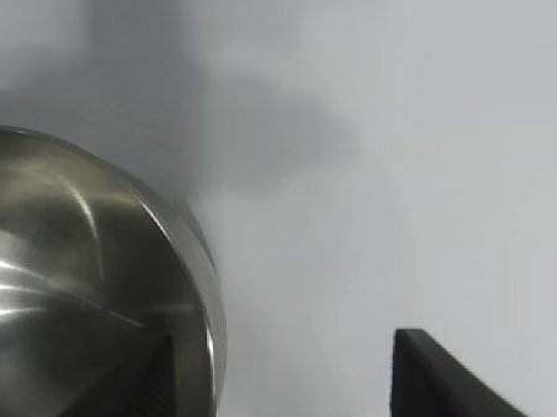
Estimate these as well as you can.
Q: How far back from the lens is the spot at pixel [129, 55]?
A: About 34.4 centimeters
Q: Estimate the camera's range to the point at pixel [9, 267].
A: About 33.8 centimeters
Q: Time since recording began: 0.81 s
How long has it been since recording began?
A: 0.81 s
Q: Could you tell me how far apart the point at pixel [9, 267] and the spot at pixel [129, 55] really are?
A: About 13.2 centimeters
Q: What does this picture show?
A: A shiny round metal bowl or pot, partly in view at the left, sits on a pale surface, with dark gripper fingertips at the bottom edge.
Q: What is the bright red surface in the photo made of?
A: The surface isn't red; it's pale grey or white.
